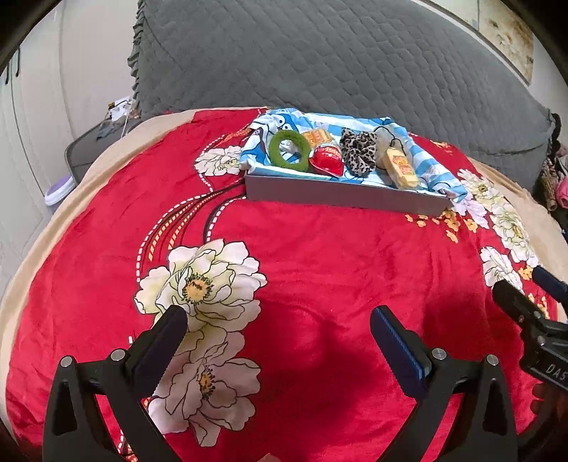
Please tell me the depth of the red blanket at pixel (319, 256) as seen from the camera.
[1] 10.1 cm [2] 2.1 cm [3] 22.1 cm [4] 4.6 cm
3

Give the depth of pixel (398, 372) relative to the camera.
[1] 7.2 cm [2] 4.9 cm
1

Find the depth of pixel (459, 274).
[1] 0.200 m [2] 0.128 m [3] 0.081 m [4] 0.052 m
1

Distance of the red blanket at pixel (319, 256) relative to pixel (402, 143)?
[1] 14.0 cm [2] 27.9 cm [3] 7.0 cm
2

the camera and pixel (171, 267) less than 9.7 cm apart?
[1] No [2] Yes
1

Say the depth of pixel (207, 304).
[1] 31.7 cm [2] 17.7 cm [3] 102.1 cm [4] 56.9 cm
2

